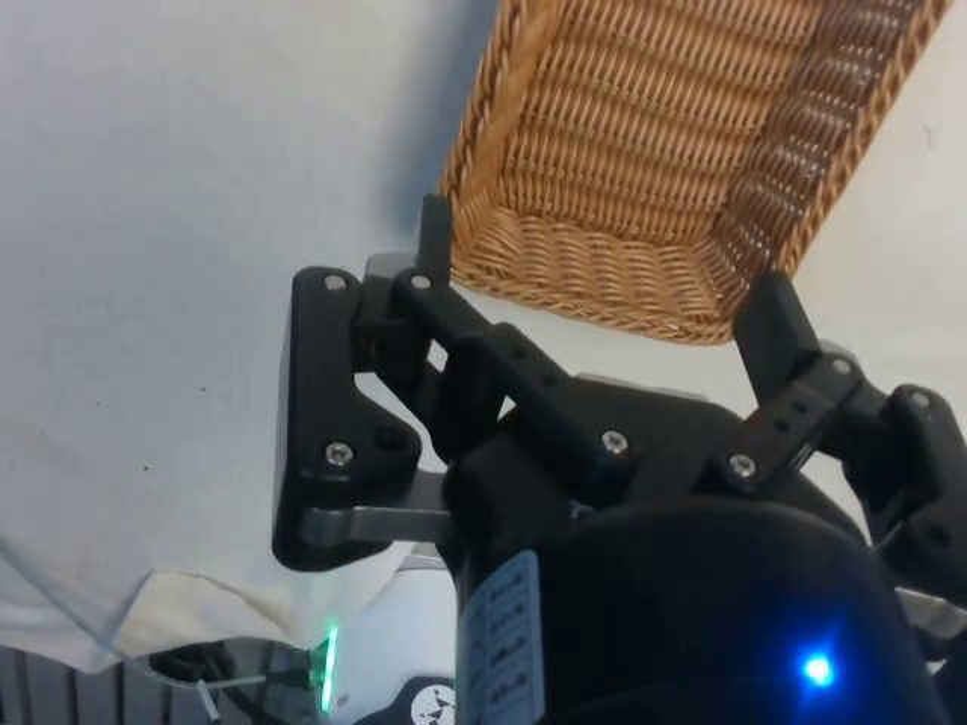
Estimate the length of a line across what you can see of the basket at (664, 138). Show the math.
Real size ≈ 19.8 cm
Edges: (444, 172), (852, 172)
Size in the image = 852 − 444 = 408 px
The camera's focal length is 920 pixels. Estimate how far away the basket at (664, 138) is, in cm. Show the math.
Depth = focal length × real size / size in the image = 920 × 19.8 / 408 = 44.6 cm
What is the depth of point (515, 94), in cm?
45.8
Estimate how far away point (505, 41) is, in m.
0.413
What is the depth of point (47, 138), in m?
0.500
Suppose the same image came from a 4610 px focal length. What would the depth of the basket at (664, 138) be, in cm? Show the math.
Depth = focal length × real size / size in the image = 4610 × 19.8 / 408 = 223.7 cm
